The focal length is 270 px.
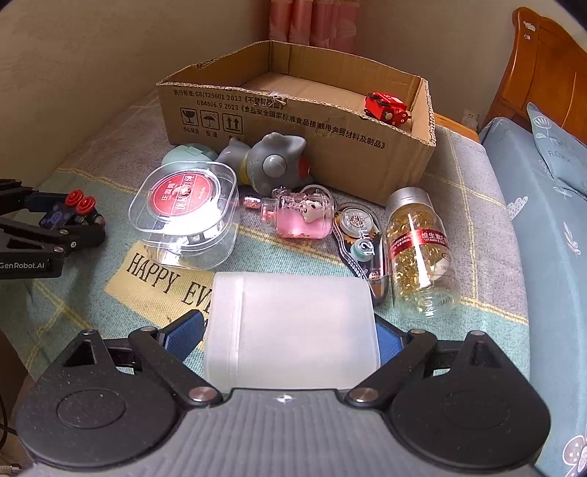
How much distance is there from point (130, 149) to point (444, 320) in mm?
354

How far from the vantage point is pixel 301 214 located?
190 mm

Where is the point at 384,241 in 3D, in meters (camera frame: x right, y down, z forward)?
(0.079, -0.008, 0.206)

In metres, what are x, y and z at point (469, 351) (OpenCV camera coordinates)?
(0.060, 0.032, 0.069)

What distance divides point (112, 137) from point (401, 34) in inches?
50.96

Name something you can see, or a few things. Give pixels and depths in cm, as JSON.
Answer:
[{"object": "frosted white plastic box", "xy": [293, 330], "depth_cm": 11.3}, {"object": "red toy car", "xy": [385, 106], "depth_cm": 27.7}, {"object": "pink bottle charm", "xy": [301, 216], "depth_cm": 19.0}, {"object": "capsule bottle", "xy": [418, 252], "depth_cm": 16.0}, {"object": "red label", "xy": [184, 193], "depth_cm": 17.5}]

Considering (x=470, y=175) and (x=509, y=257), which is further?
(x=470, y=175)

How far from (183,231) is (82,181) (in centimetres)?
19.3

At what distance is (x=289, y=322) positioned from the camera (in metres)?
0.12

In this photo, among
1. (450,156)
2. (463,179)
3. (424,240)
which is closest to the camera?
(424,240)

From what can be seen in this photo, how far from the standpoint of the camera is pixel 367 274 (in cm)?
18.5

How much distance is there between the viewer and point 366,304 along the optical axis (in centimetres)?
12.4

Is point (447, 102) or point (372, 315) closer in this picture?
point (372, 315)

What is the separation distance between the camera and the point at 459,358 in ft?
0.22

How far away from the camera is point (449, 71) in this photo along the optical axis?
911 mm

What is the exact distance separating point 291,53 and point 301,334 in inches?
16.54

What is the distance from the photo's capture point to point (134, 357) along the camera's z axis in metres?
0.08

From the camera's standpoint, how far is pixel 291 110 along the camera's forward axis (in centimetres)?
18.8
